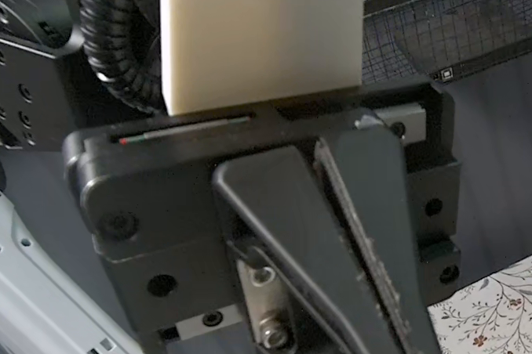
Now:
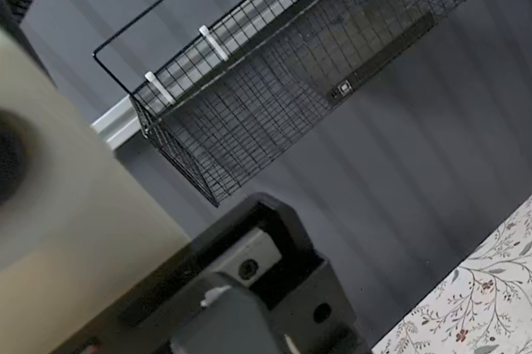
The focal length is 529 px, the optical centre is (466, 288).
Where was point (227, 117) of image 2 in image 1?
hidden
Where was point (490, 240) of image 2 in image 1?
[527, 262]
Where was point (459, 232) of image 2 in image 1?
[497, 245]
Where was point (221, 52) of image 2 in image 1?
hidden
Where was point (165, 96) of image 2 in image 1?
hidden
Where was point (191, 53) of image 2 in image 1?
out of view
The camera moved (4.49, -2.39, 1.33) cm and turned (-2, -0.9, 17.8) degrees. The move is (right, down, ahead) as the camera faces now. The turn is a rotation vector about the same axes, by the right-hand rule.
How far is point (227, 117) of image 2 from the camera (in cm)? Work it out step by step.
In image 1: hidden, so can't triangulate
Depth ≈ 58.4 cm
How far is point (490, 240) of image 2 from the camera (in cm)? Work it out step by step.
In image 1: (527, 262)
Lens distortion: small
Corrected for the turn = (527, 262) rotated by (2, 0.9, -17.8) degrees = (522, 225)
Parallax in x = 522 − 490 = 32 px
Pixels from centre = 522 − 466 = 56 px
Depth = (focal length × move right − pixels from centre × move ahead) ÷ parallax = (529 × 4.49 − 56 × 1.33) ÷ 32 = (2375.21 − 74.48) ÷ 32 = 2300.73 ÷ 32 = 71.9 cm
